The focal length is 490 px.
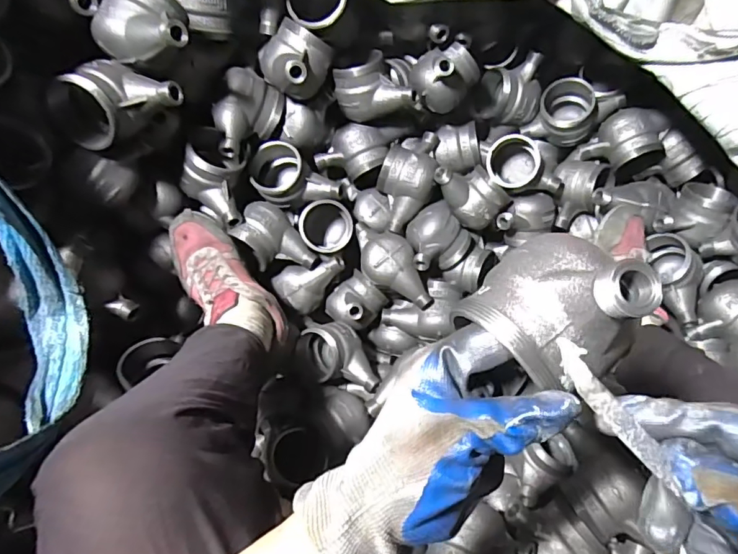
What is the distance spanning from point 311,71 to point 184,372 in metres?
0.42

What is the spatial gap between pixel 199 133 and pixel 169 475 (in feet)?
1.66

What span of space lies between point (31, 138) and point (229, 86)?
224 mm

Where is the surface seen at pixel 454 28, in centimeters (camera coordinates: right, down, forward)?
(11.8, -34.0, 66.8)

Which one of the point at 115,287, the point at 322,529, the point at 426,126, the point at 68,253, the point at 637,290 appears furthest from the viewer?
the point at 426,126

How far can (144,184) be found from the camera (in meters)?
0.66

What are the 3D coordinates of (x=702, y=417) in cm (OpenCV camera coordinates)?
(15.2, 6.4, 21.2)

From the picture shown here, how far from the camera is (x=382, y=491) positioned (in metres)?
0.23

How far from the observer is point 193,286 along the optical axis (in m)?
0.67

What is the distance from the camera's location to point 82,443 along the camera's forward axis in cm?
30.7

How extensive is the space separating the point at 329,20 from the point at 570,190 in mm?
425

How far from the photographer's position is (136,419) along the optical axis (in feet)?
1.04

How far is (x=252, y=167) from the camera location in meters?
0.72

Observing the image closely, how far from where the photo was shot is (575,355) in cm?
22.9

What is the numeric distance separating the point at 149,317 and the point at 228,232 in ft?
0.55

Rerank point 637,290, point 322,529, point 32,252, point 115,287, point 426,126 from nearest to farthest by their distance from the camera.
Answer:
point 637,290 < point 322,529 < point 32,252 < point 115,287 < point 426,126

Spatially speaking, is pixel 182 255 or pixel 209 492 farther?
pixel 182 255

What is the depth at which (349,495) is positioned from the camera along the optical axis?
23.6cm

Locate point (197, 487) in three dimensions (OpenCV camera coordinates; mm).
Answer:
(-101, 125, 306)

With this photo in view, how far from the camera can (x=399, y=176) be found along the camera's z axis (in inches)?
28.59

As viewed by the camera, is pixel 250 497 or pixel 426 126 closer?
pixel 250 497

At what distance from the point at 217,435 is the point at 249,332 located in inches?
9.42

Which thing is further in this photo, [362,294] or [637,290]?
[362,294]
